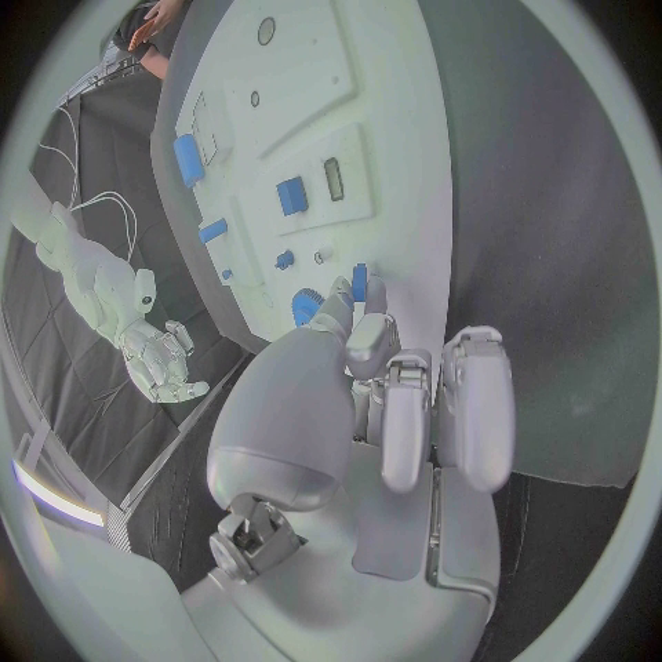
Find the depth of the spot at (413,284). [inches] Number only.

5.2

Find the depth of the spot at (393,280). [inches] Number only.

5.5

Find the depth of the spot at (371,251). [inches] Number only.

5.4

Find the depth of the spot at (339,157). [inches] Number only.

4.1

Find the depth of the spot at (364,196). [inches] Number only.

4.4

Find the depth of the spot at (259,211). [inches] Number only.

7.1

